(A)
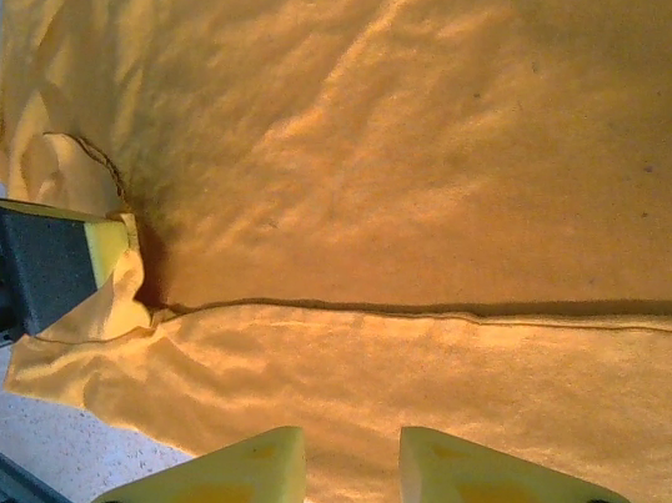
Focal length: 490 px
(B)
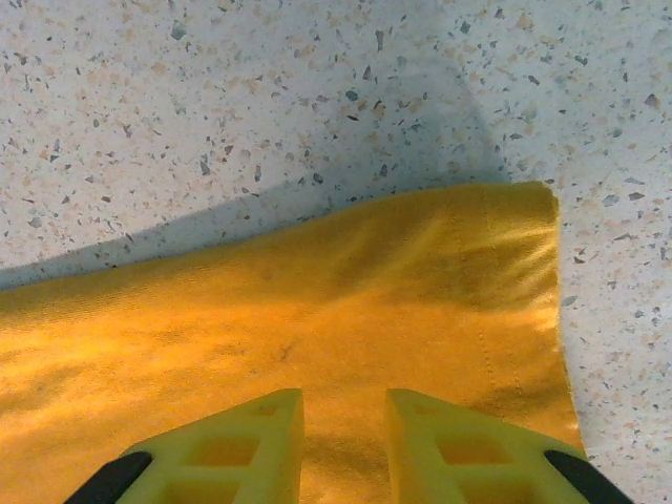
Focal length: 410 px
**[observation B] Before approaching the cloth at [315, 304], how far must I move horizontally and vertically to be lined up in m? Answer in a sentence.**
Slide 0.008 m to the left and 0.004 m up.

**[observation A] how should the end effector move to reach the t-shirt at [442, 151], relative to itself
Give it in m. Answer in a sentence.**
Move the gripper 0.037 m to the right, 0.028 m up and 0.125 m forward.

